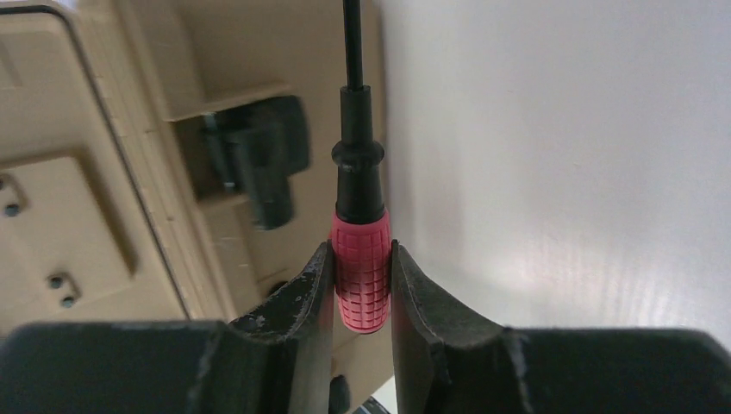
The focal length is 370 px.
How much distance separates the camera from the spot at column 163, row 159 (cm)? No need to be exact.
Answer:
20 centimeters.
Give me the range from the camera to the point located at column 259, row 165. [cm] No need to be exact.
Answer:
17 centimeters.
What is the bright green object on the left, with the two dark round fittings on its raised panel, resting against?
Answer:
The object on the left with the two dark round fittings is beige, not bright green, and it lies next to another beige molded piece.
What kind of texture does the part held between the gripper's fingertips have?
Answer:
A bumpy, raised grid-like grip texture
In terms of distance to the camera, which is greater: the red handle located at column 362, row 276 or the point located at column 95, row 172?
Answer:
The point located at column 95, row 172.
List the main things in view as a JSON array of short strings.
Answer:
["black gripper fingers", "red and black probe-like tool", "beige molded case", "black object in the case", "pale grey surface"]
